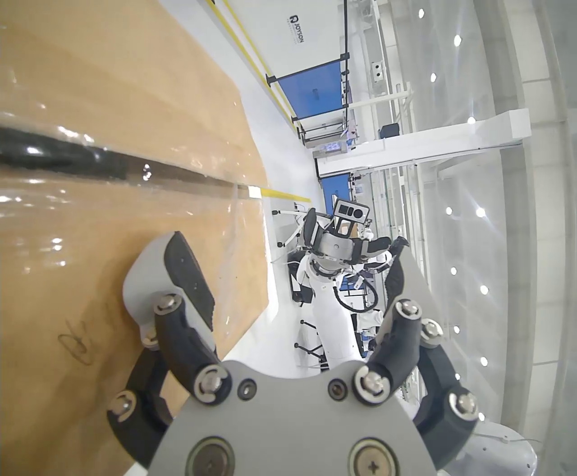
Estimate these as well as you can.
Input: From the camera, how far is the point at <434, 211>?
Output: 7.41 metres
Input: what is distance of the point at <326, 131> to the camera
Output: 4.70 metres
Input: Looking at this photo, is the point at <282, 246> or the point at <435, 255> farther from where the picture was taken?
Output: The point at <435, 255>
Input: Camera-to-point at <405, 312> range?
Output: 0.08 metres
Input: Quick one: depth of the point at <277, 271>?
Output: 2.59 metres
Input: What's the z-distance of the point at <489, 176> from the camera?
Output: 6.00 metres
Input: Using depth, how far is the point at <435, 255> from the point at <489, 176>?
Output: 3.00 metres
